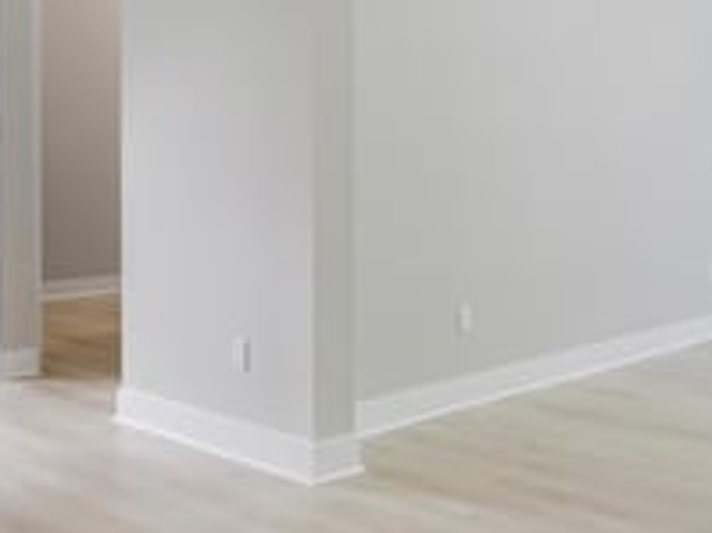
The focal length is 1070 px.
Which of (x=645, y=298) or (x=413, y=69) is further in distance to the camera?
(x=645, y=298)

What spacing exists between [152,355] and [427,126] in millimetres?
1459

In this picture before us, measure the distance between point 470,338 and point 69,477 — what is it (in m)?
1.79

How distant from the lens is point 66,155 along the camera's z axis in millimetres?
8499

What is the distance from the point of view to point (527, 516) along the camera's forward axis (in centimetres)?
331

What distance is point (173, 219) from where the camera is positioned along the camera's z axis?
13.9 ft

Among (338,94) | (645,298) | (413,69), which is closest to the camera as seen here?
(338,94)

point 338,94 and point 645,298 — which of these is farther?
point 645,298

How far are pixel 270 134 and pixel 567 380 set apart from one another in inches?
86.9

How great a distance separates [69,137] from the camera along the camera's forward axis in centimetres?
852

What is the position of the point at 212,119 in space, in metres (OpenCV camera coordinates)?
(-0.52, -0.55, 4.01)

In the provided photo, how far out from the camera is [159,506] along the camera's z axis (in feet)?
11.5

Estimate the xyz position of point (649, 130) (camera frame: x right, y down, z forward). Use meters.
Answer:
(1.64, -0.76, 5.77)

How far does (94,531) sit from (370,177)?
68.0 inches

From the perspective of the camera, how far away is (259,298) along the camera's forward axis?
12.7ft

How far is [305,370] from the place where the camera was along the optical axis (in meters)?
3.69

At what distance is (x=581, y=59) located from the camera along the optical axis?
17.3 ft

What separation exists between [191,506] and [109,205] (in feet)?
18.4

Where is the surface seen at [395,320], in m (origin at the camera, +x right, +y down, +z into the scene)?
(0.18, 0.21, 4.43)

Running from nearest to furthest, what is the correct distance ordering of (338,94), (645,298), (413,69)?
1. (338,94)
2. (413,69)
3. (645,298)

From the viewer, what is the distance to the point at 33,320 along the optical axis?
18.7 ft

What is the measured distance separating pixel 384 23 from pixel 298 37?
773 millimetres
